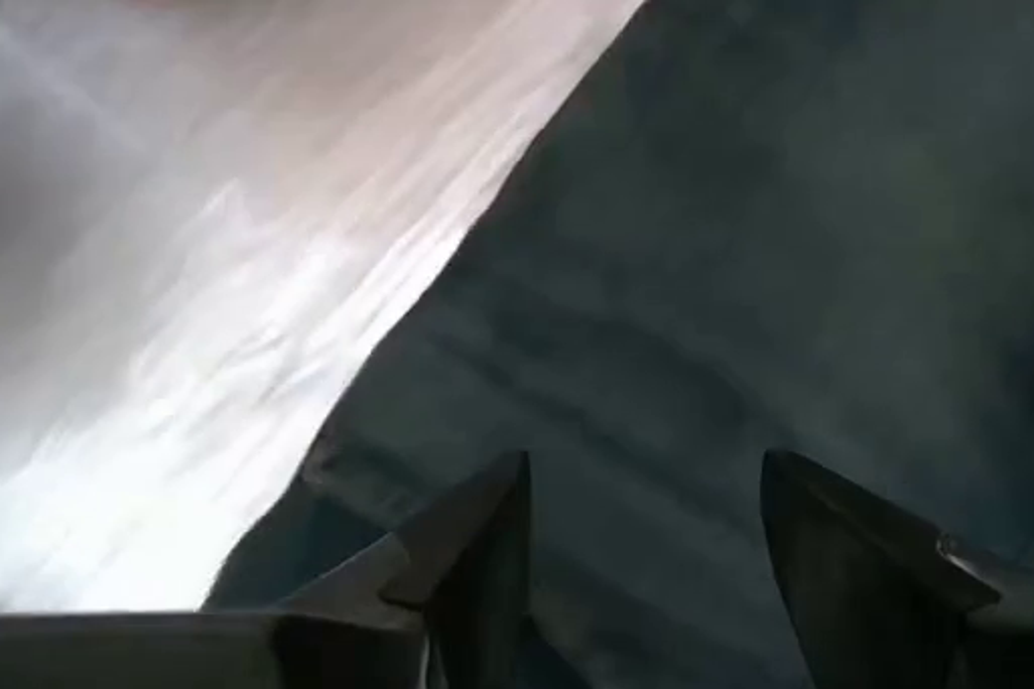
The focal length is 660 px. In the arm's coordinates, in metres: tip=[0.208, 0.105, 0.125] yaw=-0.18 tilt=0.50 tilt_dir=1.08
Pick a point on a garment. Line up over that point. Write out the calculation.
Garment: pixel (825, 250)
Where the gripper would land: (559, 465)
Offset right in the image ~ 0.101 m
Offset up in the image ~ 0.080 m
Image right, in the arm's axes = (cos(yaw), sin(yaw)) = (cos(-0.18), sin(-0.18)) = (0.984, -0.179)
Image up, in the arm's axes = (-sin(yaw), cos(yaw)) = (0.179, 0.984)
Move = offset right * image right + offset up * image up = 0.101 * (0.984, -0.179) + 0.080 * (0.179, 0.984) = (0.114, 0.061) m
Goal = tip + move = (0.208, 0.105) + (0.114, 0.061) = (0.322, 0.166) m
Distance to move = sqrt(0.114**2 + 0.061**2) = 0.129 m
Already lined up (within 0.02 m)? 0.129 >= 0.02, so no
